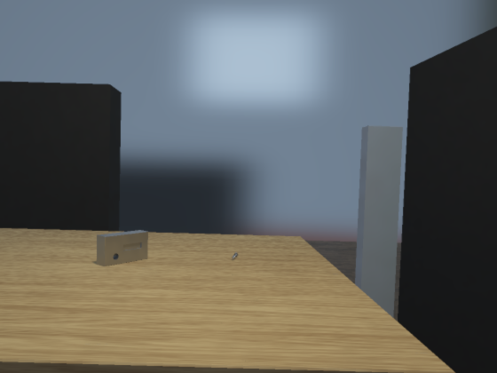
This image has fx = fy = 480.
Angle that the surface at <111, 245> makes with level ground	90°
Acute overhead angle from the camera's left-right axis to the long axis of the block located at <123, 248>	53°
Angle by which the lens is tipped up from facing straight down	87°
